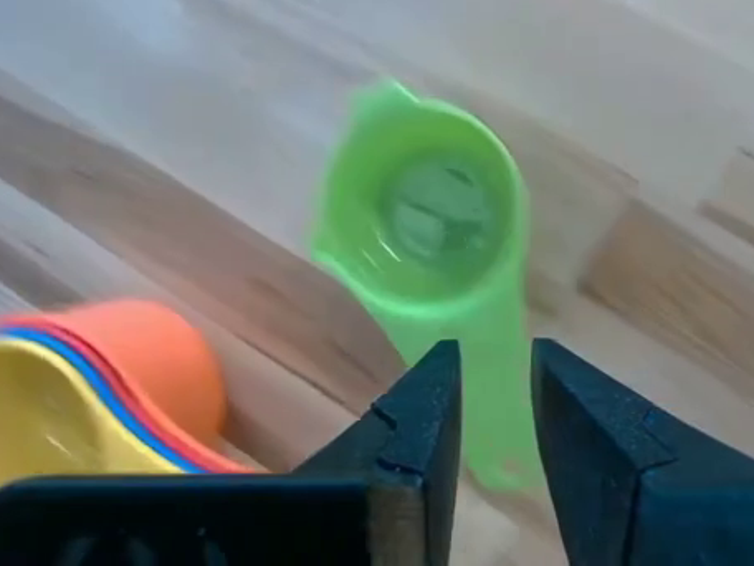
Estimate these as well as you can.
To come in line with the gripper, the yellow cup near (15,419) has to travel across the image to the right.
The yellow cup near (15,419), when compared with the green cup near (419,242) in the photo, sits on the left.
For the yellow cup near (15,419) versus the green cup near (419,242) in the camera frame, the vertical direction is down.
